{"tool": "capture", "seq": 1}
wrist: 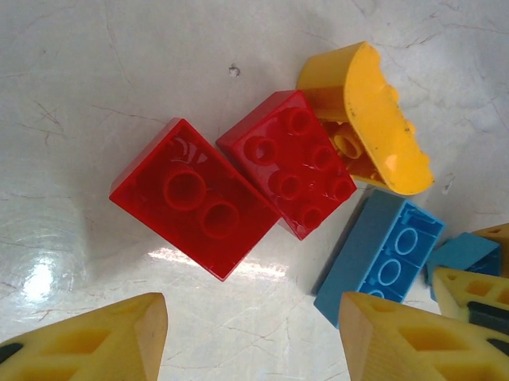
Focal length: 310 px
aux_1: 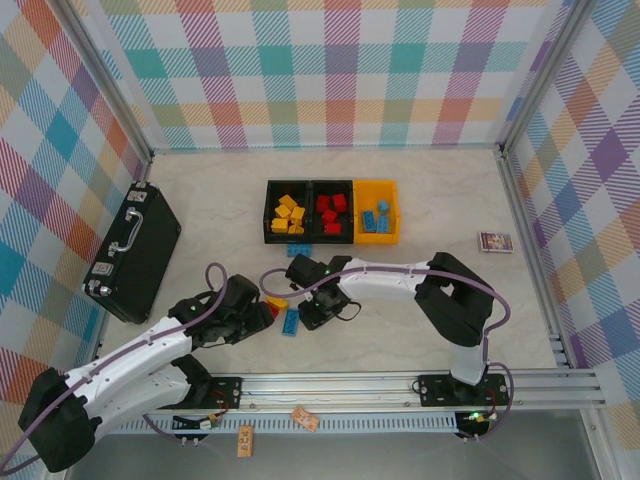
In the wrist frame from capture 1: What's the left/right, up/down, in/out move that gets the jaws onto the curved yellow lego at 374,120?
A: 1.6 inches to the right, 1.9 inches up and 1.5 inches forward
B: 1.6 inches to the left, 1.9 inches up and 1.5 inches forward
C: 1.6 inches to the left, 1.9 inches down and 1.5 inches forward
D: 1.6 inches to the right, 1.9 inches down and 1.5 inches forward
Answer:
A: 1.6 inches to the right, 1.9 inches up and 1.5 inches forward
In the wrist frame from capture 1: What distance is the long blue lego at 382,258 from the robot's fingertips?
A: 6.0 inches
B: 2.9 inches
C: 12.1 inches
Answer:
B: 2.9 inches
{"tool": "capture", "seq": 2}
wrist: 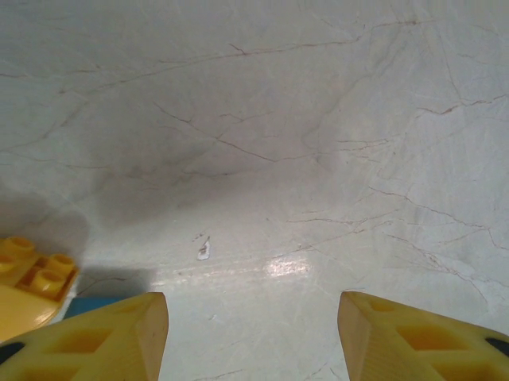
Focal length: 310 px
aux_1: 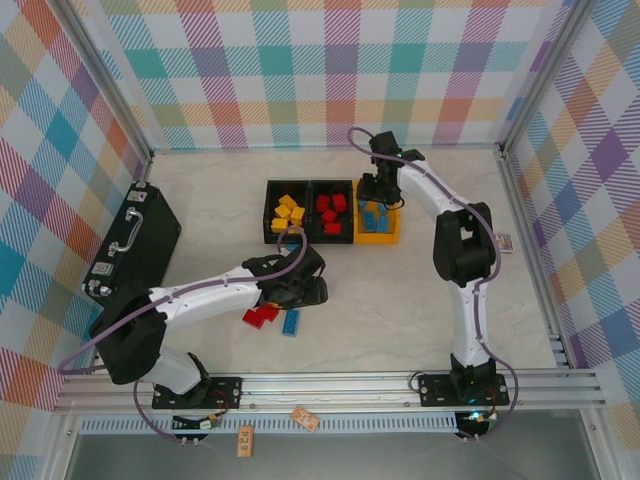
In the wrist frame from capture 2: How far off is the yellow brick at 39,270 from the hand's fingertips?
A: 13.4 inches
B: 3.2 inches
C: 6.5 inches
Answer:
B: 3.2 inches
